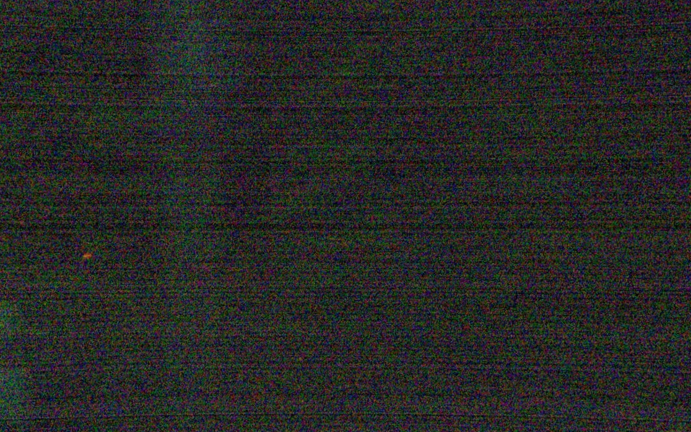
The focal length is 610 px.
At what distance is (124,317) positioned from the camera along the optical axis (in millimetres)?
8234

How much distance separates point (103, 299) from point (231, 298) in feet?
8.76

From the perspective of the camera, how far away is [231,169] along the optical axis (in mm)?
8529

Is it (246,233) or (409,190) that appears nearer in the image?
(409,190)

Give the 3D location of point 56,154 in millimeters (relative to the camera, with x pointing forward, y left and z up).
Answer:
(11211, 5440, 1113)

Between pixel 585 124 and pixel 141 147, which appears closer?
pixel 585 124

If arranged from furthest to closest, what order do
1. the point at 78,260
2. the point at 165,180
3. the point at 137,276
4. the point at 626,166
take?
1. the point at 78,260
2. the point at 137,276
3. the point at 165,180
4. the point at 626,166

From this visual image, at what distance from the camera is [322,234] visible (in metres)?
7.38

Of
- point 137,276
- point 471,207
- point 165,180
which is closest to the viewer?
point 471,207

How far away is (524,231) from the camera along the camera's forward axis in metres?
6.35

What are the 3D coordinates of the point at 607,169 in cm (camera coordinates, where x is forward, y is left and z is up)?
(580, -243, 42)

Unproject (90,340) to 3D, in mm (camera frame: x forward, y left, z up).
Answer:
(7604, 3270, -1535)

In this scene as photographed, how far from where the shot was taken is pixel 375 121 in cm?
756

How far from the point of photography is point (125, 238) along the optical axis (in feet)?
31.6

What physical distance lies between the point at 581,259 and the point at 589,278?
20cm

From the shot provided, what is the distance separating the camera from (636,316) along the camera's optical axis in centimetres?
584

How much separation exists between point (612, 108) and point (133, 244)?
7759mm

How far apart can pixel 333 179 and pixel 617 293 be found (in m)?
3.38

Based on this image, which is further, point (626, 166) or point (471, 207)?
point (471, 207)

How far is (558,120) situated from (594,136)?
1.36ft

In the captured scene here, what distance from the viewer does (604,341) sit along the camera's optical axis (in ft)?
18.0

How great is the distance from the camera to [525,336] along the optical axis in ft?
19.1

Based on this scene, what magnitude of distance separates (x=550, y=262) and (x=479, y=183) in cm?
122
